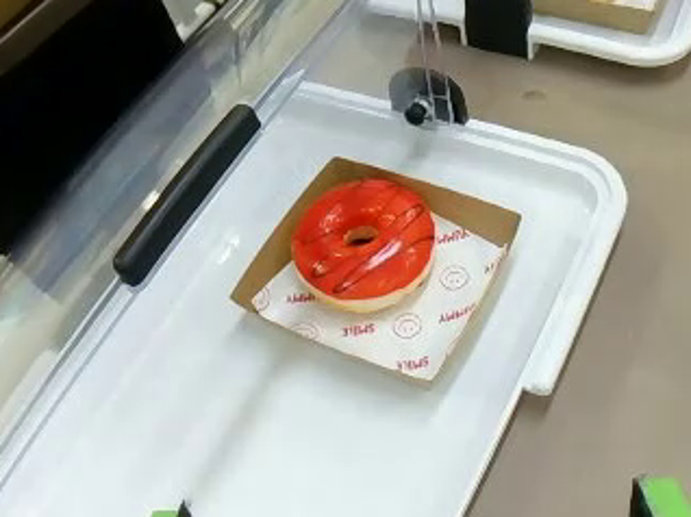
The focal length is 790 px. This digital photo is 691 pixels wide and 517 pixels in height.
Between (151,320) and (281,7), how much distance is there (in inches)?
9.02

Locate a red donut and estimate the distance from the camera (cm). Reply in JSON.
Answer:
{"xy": [363, 235], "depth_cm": 49.5}

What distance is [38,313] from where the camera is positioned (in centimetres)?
32.0

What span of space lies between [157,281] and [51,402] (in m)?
0.252

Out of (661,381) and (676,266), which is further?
(676,266)

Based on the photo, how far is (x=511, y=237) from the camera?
0.489 metres

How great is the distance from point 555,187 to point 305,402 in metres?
0.218

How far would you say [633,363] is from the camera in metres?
0.447

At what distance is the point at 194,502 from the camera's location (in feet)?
1.450

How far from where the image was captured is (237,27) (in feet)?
1.375

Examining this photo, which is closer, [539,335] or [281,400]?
[539,335]

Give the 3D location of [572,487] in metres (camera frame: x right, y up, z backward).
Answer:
(0.125, -0.127, -0.411)

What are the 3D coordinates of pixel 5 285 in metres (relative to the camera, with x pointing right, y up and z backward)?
(-0.159, -0.012, -0.346)

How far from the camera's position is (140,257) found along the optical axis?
0.300m

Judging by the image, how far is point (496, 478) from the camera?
0.423 m

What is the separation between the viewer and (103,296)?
306 mm

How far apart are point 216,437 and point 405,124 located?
257 mm

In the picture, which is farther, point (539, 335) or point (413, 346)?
point (413, 346)
